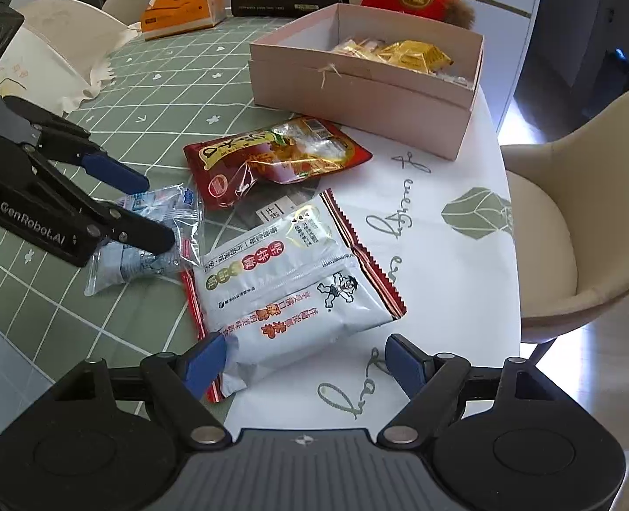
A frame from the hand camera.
nearest to cam (the orange tissue box at column 182, row 10|pixel column 98, row 78) = Pixel column 98, row 78
the red snack pouch at column 274, row 157 depth (from camera) = 22.3 cm
which nearer the white snack bag at column 292, row 289 vs the pink box at column 367, row 92 = The white snack bag
lens-to-pixel column 442, row 303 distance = 17.6 cm
